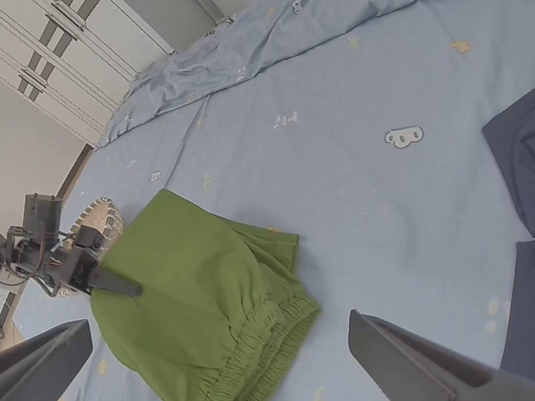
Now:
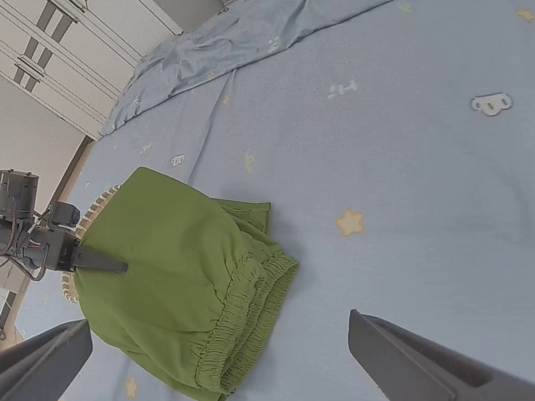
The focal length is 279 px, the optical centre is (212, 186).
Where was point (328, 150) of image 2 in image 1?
[264, 174]
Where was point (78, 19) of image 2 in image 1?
[78, 37]
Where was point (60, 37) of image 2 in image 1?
[61, 53]
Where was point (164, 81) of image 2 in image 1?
[151, 101]
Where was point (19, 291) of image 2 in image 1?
[18, 292]
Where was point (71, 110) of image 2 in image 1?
[72, 120]
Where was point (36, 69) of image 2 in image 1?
[39, 80]
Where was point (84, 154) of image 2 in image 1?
[83, 161]
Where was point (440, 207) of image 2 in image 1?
[339, 227]
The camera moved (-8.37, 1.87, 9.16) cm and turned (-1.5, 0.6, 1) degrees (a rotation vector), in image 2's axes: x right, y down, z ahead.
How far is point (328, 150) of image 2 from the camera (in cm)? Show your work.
Match in image 1: (264, 174)
Lens distortion: too large to triangulate
Depth by eye ≈ 38.8 cm
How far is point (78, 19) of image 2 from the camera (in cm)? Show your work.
Match in image 1: (78, 37)
Lens distortion: too large to triangulate
Depth by eye ≈ 133.1 cm
